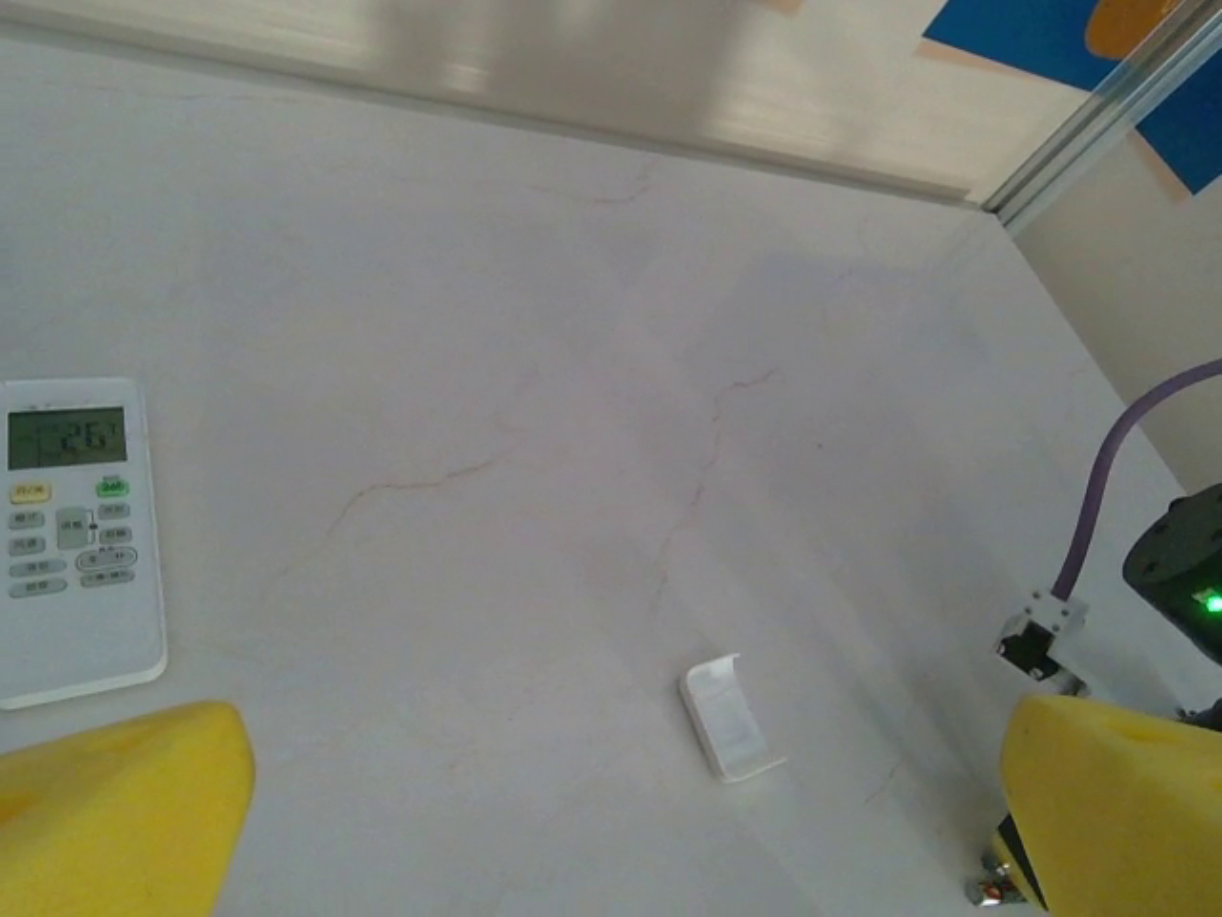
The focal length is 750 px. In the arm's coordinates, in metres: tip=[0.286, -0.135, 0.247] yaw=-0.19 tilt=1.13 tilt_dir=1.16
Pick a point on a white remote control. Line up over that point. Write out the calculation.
White remote control: pixel (83, 612)
Going straight down, the gripper lands at: (360, 909)
Error right in the image ≈ -0.118 m
Error up in the image ≈ 0.090 m
Image right, in the arm's axes = (cos(yaw), sin(yaw)) = (cos(-0.19), sin(-0.19)) = (0.982, -0.189)
Image up, in the arm's axes = (-sin(yaw), cos(yaw)) = (0.189, 0.982)
Move = error right × image right + error up × image up = -0.118 × (0.982, -0.189) + 0.090 × (0.189, 0.982) = (-0.099, 0.111) m
New position = tip + move = (0.286, -0.135) + (-0.099, 0.111) = (0.187, -0.024) m
Distance to move = √((-0.099)² + 0.111²) = 0.149 m
Lined up to begin with (within 0.02 m)? 0.149 ≥ 0.02, so no
